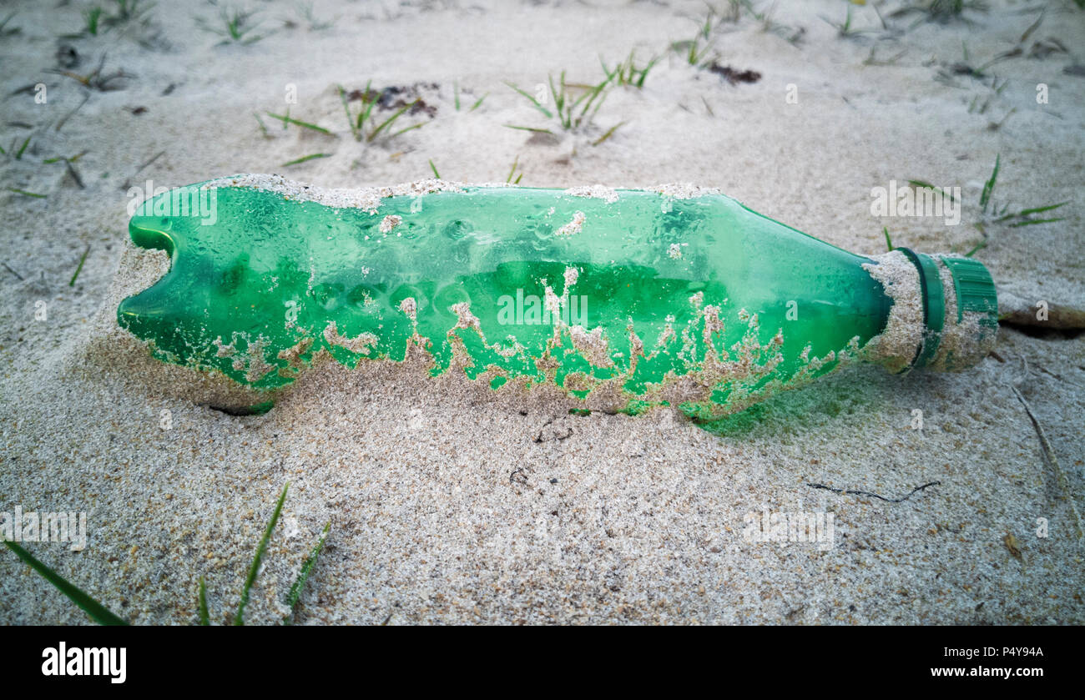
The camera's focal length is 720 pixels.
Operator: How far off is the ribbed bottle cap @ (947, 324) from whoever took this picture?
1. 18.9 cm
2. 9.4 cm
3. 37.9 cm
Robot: 1. 18.9 cm
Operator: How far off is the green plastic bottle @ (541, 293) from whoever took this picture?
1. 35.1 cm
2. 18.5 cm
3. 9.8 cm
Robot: 2. 18.5 cm
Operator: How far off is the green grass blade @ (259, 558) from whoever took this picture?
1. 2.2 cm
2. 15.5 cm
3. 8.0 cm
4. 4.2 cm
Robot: 2. 15.5 cm
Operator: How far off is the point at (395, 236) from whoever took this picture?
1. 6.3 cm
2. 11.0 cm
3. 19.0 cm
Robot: 3. 19.0 cm
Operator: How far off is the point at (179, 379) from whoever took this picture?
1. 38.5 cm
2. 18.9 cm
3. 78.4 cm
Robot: 2. 18.9 cm
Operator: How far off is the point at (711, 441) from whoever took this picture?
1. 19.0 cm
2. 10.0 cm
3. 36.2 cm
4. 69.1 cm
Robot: 1. 19.0 cm
